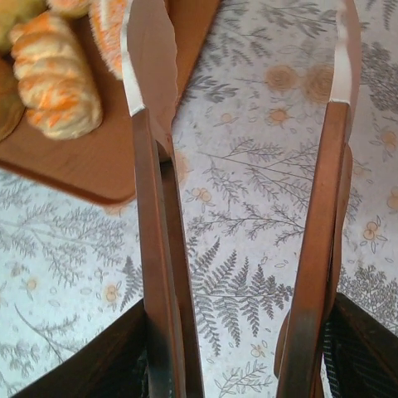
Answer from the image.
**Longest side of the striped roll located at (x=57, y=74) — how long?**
4.4 inches

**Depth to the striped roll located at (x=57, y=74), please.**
10.8 inches

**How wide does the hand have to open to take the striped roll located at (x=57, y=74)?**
2.4 inches

